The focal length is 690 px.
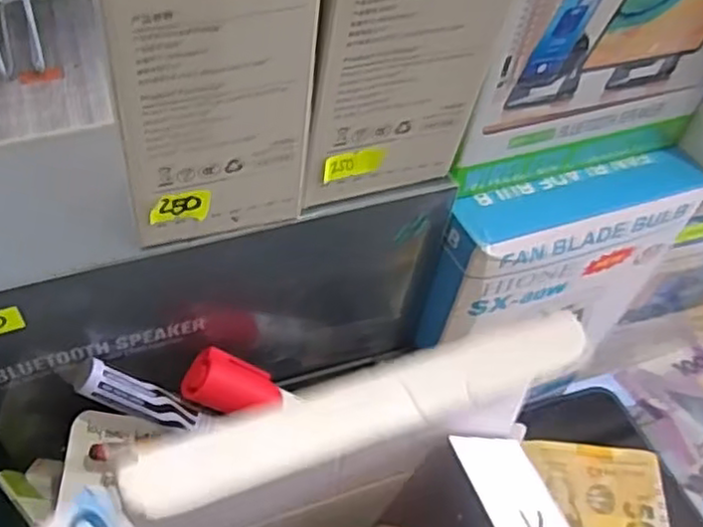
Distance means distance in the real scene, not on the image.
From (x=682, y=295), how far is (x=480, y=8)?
26.6cm

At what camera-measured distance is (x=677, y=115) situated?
0.314 m

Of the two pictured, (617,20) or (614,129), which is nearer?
(617,20)

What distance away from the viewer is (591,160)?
313 millimetres

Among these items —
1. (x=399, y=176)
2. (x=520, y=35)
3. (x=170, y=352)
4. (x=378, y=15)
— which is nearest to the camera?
(x=378, y=15)

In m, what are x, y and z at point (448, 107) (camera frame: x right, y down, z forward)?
(0.032, -0.053, 0.244)

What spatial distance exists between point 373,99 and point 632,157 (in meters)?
0.148

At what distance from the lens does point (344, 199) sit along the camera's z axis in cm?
26.1

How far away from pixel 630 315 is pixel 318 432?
0.844ft

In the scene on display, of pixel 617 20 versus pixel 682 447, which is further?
pixel 682 447

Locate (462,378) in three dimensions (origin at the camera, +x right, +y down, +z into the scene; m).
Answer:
(0.035, 0.038, 0.239)

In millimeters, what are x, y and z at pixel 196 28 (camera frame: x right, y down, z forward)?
(-42, -63, 179)

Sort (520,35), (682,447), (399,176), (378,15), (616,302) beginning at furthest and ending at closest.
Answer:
(682,447), (616,302), (399,176), (520,35), (378,15)

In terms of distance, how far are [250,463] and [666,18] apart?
210mm

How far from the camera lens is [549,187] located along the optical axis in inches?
12.16

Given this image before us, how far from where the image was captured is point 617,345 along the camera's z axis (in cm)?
49.1

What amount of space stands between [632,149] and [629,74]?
0.050 meters

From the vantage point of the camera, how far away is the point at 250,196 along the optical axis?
23.7cm

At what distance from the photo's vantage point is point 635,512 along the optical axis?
1.230ft

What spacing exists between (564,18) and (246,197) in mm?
120

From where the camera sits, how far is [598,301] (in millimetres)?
361

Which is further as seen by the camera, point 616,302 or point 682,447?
point 682,447

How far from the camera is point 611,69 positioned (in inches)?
10.77
